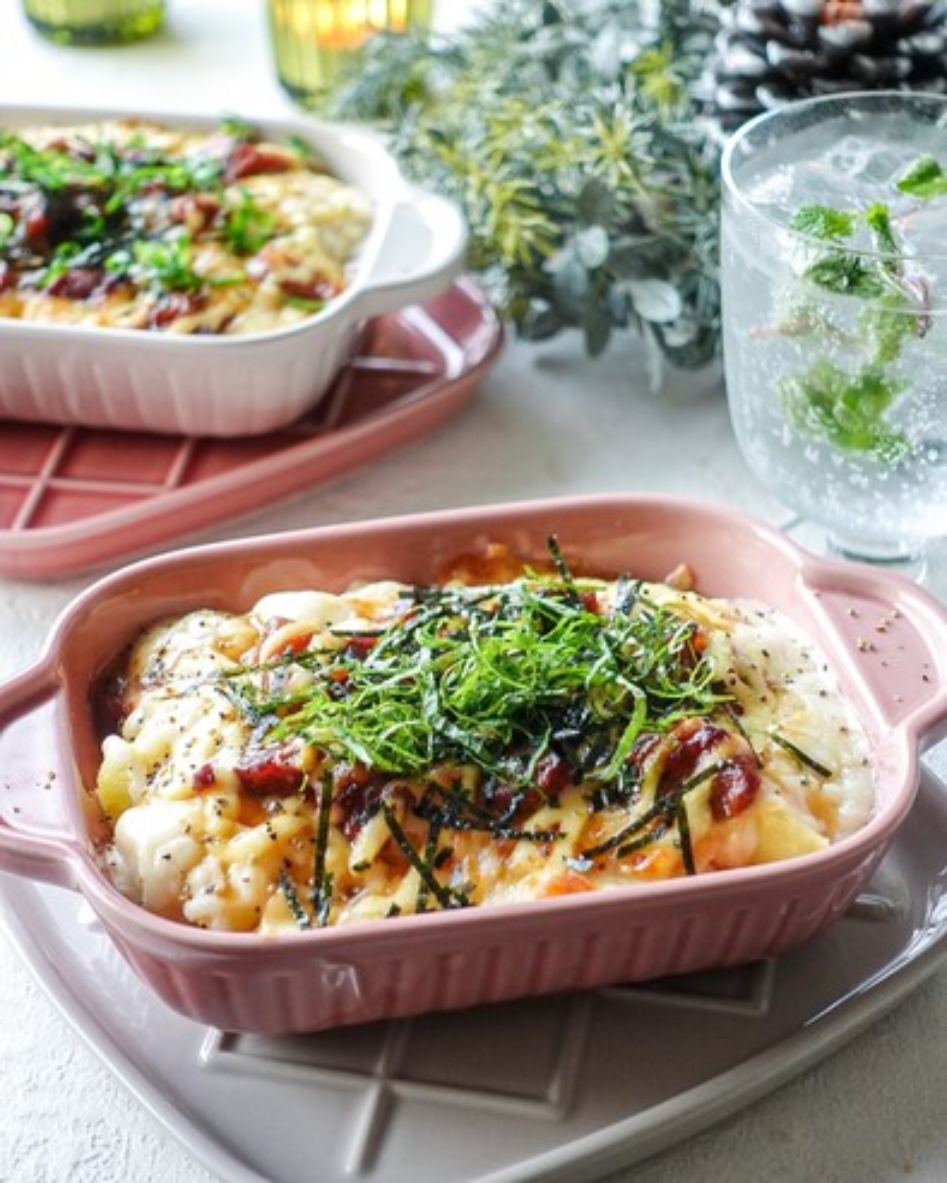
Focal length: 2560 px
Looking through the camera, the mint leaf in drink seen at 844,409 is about 60.0cm away.
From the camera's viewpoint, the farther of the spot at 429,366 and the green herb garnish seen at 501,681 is the spot at 429,366.
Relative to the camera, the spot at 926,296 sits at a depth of 57.4cm.
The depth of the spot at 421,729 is 51.0cm.
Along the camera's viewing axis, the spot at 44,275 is 68.5cm out.
